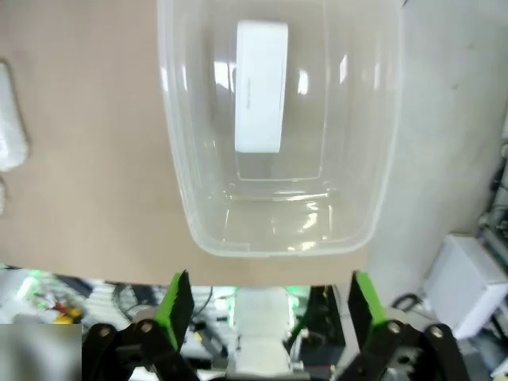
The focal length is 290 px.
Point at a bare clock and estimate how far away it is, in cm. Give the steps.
Pixel: (260, 82)
Opposite edges: (236, 86), (285, 87)
Apparent span = √((285 - 236)² + (87 - 86)²) = 49 px
Actual span ≈ 4.7 cm
Depth = focal length · actual span / apparent span = 290 · 4.7 / 49 = 27.8 cm
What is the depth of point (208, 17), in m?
0.287
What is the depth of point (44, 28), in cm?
27.0
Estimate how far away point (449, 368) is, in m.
0.065
